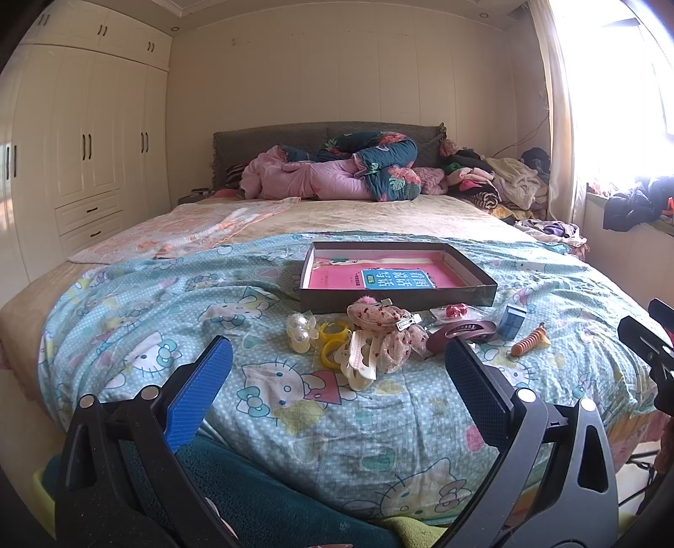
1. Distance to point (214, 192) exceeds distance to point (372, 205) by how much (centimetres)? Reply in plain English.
Point (214, 192) is farther from the camera than point (372, 205) by 101.3 cm.
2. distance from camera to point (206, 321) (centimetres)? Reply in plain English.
Looking through the camera, point (206, 321) is about 32.1 cm away.
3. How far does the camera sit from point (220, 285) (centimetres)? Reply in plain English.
Point (220, 285) sits 42.7 cm from the camera.
